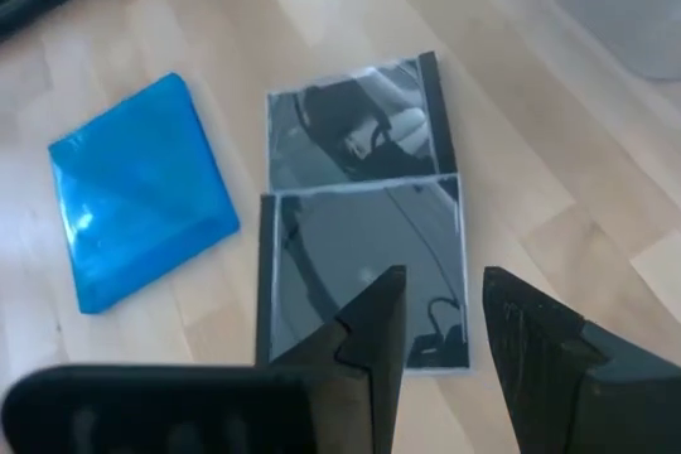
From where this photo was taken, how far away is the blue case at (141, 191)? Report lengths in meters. approx. 0.330m
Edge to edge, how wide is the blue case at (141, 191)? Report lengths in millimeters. approx. 137mm
